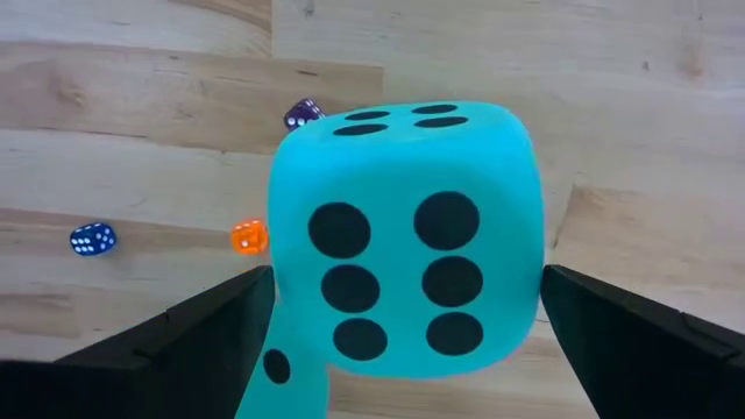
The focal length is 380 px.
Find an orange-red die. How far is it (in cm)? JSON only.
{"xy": [249, 233], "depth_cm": 18.7}
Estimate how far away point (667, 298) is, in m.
0.195
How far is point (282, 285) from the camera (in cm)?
10.8
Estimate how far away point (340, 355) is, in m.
0.115
